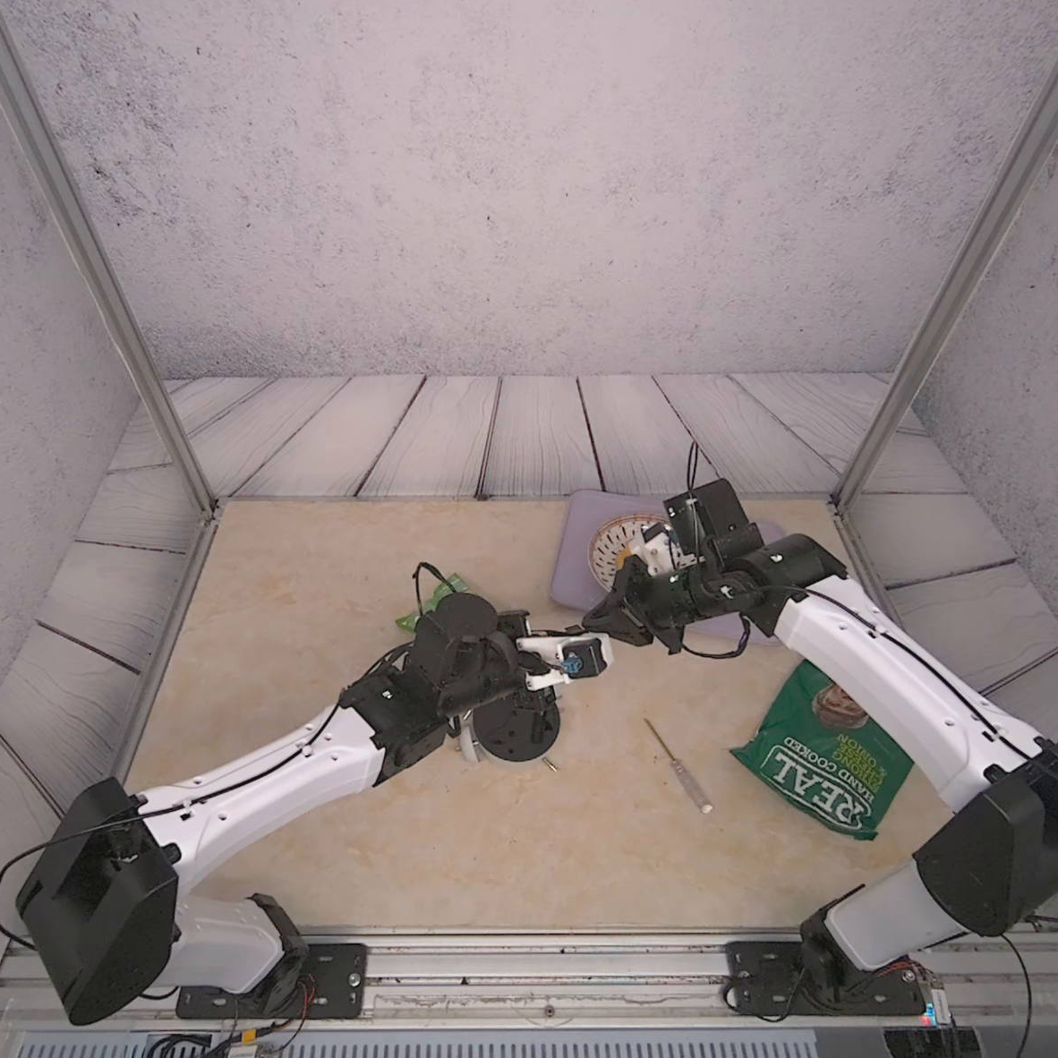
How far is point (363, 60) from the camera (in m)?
0.766
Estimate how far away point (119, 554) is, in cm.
100.9
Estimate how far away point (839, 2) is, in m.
0.727
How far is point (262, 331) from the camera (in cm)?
102.3
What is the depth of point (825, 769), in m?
0.865
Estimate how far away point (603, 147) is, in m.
0.837
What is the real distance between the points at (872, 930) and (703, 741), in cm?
34.6
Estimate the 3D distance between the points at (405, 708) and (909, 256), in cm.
91.6
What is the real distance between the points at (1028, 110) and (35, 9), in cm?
113.2
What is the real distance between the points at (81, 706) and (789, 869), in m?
0.935
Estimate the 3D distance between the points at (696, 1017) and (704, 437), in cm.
83.9
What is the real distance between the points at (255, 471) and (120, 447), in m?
0.259
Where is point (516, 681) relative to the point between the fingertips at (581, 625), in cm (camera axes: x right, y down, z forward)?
-7.9, 4.3, -11.2
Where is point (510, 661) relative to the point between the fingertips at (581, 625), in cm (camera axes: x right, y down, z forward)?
-8.5, 2.2, -11.5
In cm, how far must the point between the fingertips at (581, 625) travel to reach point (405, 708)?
26.2
